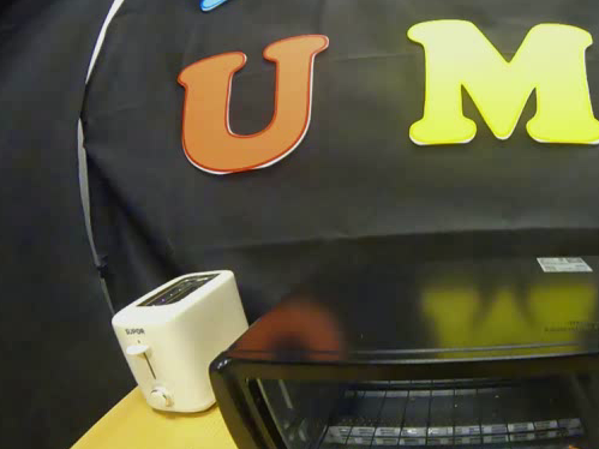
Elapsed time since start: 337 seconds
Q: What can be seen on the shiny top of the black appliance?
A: Its glossy top shows blurry reflections of the colored letters, along with a small pale label.
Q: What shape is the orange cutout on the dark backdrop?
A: It is shaped like the letter U.
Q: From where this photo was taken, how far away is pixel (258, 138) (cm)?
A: 66.9 cm
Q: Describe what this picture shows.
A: A white toaster and a black oven stand in front of a dark cloth backdrop decorated with large colorful letters.
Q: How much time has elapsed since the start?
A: 337 seconds
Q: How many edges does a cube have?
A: Twelve edges
